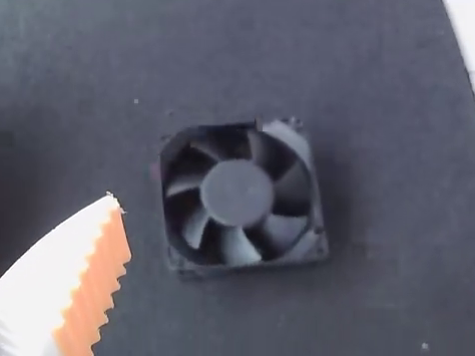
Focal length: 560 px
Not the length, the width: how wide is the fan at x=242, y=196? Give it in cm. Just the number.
9.1
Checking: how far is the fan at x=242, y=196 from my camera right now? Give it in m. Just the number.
0.317
